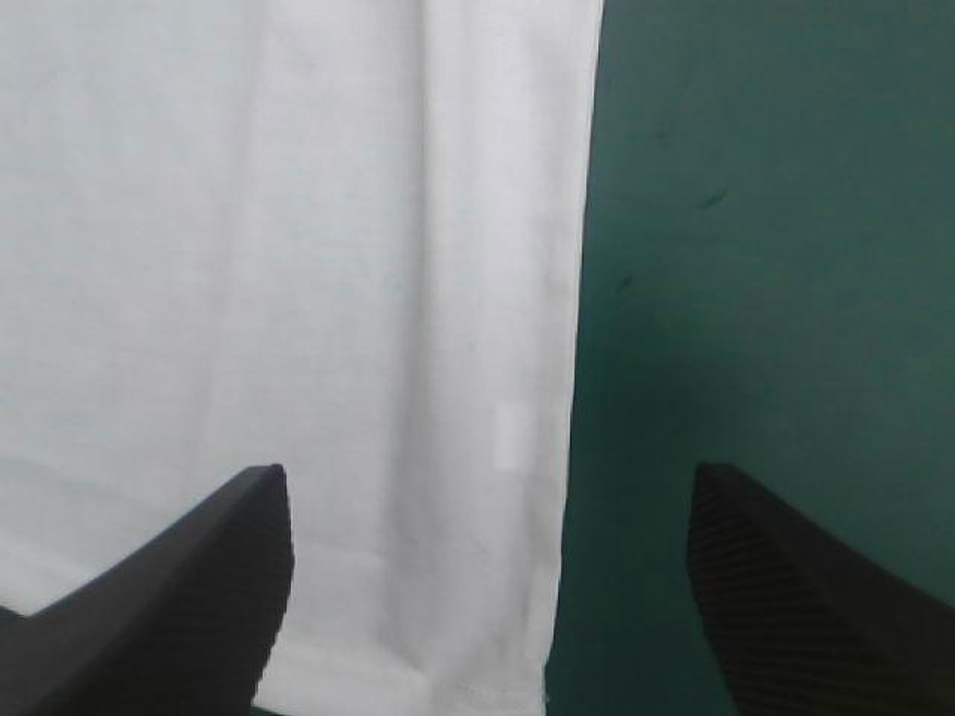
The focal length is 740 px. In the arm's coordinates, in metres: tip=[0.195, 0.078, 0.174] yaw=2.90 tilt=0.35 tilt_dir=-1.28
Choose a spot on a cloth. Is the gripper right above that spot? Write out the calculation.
Cloth: pixel (290, 217)
Going straight down, the gripper lands at: (539, 415)
Gap right in the picture ≈ -0.076 m
Gap up in the picture ≈ 0.057 m
Picture right, in the arm's axes = (cos(yaw), sin(yaw)) = (cos(2.90), sin(2.90)) = (-0.971, 0.239)
Picture up, in the arm's axes = (-sin(yaw), cos(yaw)) = (-0.239, -0.971)
Move = gap right × picture right + gap up × picture up = -0.076 × (-0.971, 0.239) + 0.057 × (-0.239, -0.971) = (0.060, -0.074) m
Target = tip + move = (0.195, 0.078) + (0.060, -0.074) = (0.255, 0.004) m
Distance to move = √(0.060² + (-0.074)²) = 0.095 m
Lined up (within 0.02 m)? 0.095 ≥ 0.02, so no
